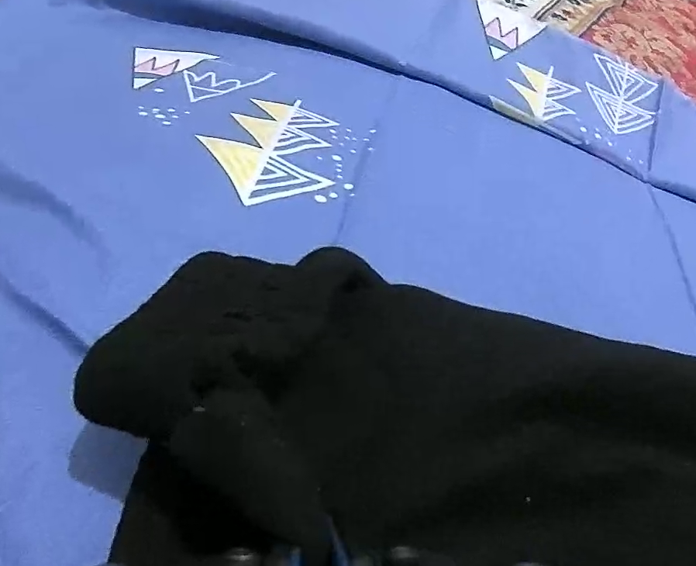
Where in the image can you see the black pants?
(542, 450)

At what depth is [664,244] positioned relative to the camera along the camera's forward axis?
42.3cm

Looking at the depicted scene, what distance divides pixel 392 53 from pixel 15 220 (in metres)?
0.38

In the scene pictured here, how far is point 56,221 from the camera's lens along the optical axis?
281mm

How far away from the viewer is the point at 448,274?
0.32 metres

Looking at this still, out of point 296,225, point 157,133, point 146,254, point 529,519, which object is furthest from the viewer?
point 157,133

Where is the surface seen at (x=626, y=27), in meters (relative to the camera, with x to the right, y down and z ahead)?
(0.334, -0.325, 0.597)

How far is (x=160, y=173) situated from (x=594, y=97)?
44.7 cm

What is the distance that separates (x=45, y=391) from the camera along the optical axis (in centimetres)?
20.9

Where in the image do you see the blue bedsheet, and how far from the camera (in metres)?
(154, 186), 0.316 metres

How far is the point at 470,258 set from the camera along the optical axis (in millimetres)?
339

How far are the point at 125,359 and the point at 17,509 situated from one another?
7.8 centimetres

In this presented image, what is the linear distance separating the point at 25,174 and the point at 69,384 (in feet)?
0.54

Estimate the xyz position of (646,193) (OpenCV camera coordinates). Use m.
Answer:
(0.278, -0.095, 0.489)

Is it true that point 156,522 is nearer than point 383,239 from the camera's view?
Yes

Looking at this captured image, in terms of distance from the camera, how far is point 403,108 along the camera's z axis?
474 mm

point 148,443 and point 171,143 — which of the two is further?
point 171,143

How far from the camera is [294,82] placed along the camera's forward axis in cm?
46.6

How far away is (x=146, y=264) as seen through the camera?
271 mm
